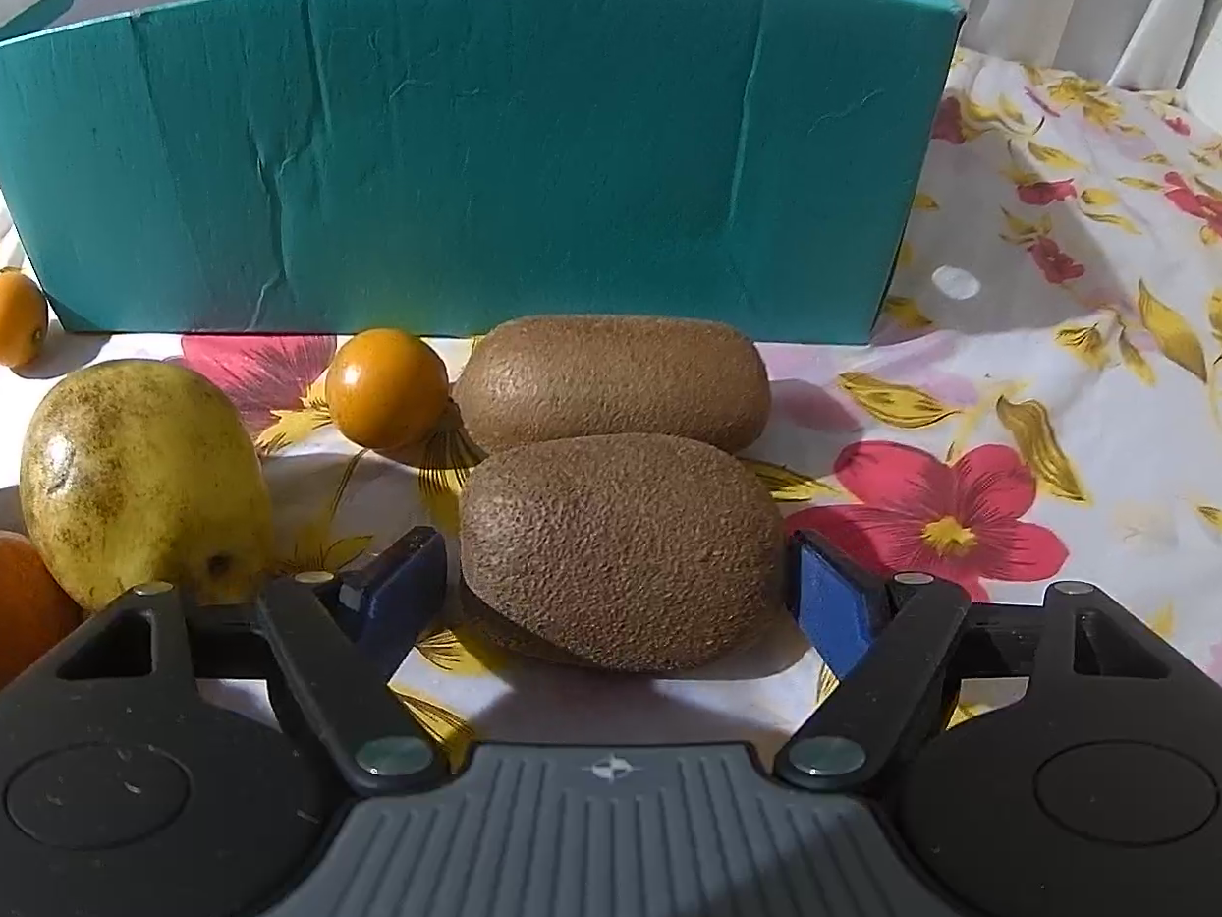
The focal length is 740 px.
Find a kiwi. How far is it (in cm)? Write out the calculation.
Location: (614, 552)
Opposite edges: (461, 553), (781, 553)
Apparent span = 781 - 461 = 320 px
True span: about 6.0 cm
Distance from the camera = focal length * true span / apparent span = 740 * 6.0 / 320 = 13.9 cm
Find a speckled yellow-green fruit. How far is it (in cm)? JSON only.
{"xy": [139, 482], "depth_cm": 11.2}
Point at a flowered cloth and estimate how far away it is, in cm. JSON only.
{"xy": [1122, 374], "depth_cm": 21.7}
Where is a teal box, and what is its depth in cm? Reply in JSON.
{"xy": [445, 109], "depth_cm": 15.9}
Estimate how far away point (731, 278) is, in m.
0.20
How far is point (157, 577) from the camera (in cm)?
11.2
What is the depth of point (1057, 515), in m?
0.17
